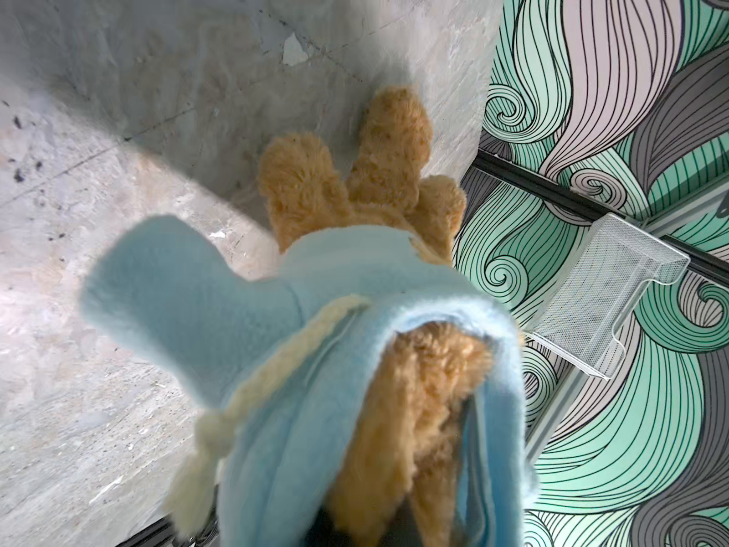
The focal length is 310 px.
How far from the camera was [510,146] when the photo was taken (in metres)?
0.719

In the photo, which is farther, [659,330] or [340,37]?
[659,330]

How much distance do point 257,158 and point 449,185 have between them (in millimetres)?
138

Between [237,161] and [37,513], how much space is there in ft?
0.785

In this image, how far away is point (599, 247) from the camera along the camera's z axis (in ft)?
2.036

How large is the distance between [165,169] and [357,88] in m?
0.160

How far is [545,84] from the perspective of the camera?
0.539 m

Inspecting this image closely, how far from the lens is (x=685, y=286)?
25.95 inches

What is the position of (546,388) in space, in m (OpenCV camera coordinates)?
(0.398, 0.236, 0.675)

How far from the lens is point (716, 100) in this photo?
0.423m

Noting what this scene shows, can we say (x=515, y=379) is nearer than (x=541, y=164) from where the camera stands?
Yes

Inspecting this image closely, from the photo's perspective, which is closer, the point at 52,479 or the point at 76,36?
the point at 76,36

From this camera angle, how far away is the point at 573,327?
0.629 m

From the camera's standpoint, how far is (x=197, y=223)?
0.594 ft

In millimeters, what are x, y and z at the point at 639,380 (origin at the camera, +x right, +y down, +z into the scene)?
(576, 209, 647)

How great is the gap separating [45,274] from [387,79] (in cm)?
26.6

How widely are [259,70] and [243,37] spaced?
1.6 cm

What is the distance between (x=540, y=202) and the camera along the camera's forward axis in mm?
754

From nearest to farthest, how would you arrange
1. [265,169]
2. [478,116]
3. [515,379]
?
[515,379]
[265,169]
[478,116]

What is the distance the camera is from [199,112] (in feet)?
0.500

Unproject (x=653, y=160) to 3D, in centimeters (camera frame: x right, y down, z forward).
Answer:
(49.8, -18.2, 54.4)

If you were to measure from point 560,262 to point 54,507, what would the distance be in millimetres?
859

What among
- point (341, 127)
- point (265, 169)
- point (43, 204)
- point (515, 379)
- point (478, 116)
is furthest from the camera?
point (478, 116)
